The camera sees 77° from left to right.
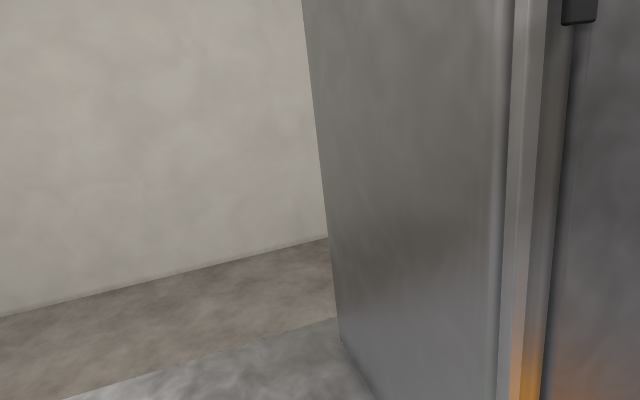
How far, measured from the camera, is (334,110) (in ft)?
1.601

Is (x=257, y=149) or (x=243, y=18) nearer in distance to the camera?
(x=243, y=18)

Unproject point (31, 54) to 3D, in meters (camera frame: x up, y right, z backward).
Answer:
(0.804, -1.595, -2.213)

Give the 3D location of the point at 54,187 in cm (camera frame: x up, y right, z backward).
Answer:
(7.6, -161.6, -243.6)

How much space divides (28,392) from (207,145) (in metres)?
1.608

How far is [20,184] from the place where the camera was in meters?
2.375

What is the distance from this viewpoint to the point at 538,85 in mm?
215

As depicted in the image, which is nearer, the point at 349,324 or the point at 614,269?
the point at 614,269

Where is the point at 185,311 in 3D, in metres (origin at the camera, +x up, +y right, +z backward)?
(-0.663, -0.800, -2.381)

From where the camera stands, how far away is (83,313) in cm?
248.6

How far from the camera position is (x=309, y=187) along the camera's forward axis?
2.967 m

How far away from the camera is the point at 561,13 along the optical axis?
0.208m

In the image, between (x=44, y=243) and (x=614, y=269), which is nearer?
(x=614, y=269)

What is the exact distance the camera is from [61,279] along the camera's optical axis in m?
2.601

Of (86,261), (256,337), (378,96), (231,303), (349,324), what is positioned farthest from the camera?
(86,261)

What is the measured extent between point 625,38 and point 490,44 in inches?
3.06

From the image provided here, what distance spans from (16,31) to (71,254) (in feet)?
4.357

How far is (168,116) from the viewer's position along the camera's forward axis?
252.4 centimetres

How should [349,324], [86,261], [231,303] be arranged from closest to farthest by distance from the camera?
1. [349,324]
2. [231,303]
3. [86,261]

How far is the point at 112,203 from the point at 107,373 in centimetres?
107.0

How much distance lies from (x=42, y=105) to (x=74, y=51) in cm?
36.1

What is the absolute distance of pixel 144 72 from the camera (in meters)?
2.412

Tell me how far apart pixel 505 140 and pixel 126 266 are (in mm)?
2893
